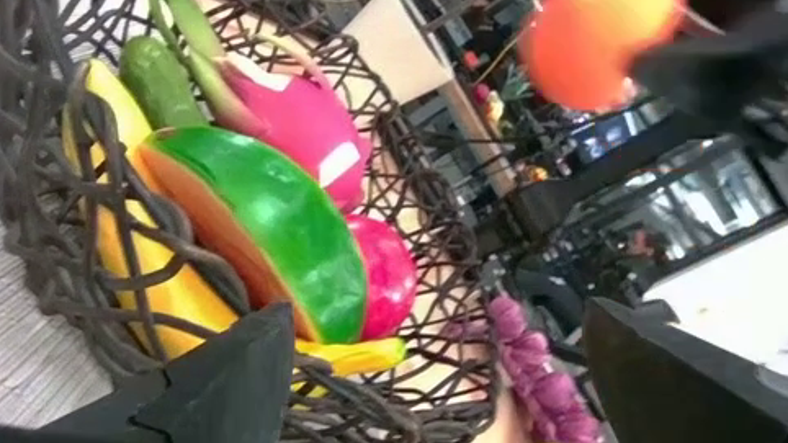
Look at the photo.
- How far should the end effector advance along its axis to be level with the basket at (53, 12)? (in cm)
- Looks like 4.8 centimetres.
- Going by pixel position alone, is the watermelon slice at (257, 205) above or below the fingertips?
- The watermelon slice at (257, 205) appears above the fingertips in the frame.
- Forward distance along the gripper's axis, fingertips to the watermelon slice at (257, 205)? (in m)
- Approx. 0.080 metres.
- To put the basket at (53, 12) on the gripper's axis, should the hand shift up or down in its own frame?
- Move the gripper up.
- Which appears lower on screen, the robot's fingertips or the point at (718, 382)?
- In the picture, the point at (718, 382) appears lower than the robot's fingertips.
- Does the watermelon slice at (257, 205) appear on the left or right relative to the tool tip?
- Going by the photo, left.
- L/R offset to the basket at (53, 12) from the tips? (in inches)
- It comes to 3.8 inches to the left.
